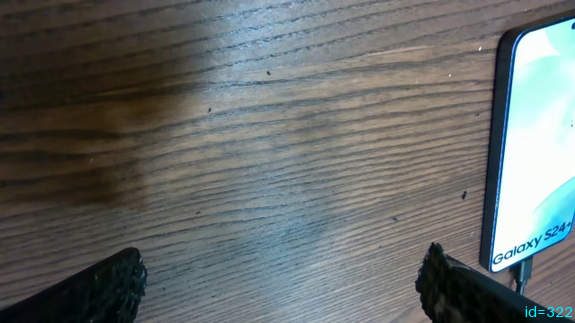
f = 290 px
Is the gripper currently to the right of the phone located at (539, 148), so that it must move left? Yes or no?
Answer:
No
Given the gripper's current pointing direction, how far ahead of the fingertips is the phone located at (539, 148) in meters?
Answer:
0.081 m
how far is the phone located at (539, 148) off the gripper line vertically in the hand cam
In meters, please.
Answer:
0.007 m up
